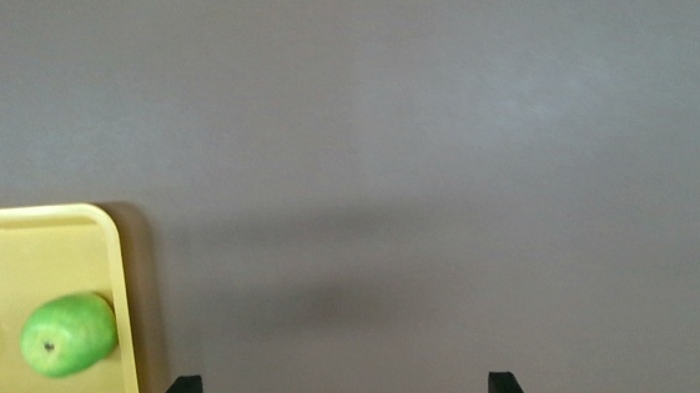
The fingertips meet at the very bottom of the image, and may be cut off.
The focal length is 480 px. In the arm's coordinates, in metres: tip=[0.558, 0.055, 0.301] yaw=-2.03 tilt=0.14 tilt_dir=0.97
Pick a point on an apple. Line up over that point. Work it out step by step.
Apple: at (68, 334)
Going straight down, the gripper lands at: (406, 238)
Gap right in the picture ~ -0.307 m
Gap up in the picture ~ -0.083 m
Picture right, in the arm's axes = (cos(yaw), sin(yaw)) = (cos(-2.03), sin(-2.03)) = (-0.443, -0.896)
Picture up, in the arm's axes = (-sin(yaw), cos(yaw)) = (0.896, -0.443)
Move = gap right * picture right + gap up * picture up = -0.307 * (-0.443, -0.896) + (-0.083) * (0.896, -0.443) = (0.062, 0.312) m
New position = tip + move = (0.558, 0.055) + (0.062, 0.312) = (0.620, 0.367) m
Distance to move = sqrt(0.062**2 + 0.312**2) = 0.318 m
Lined up already (within 0.02 m)? 0.318 >= 0.02, so no
